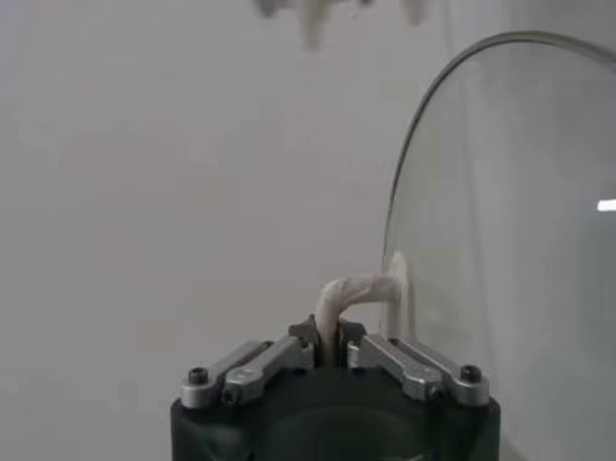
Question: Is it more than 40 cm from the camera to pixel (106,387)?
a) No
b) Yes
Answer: b)

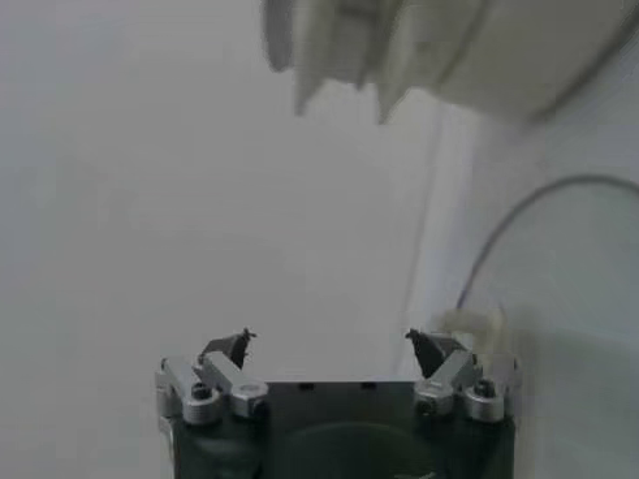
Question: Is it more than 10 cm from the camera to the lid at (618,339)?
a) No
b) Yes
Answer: b)

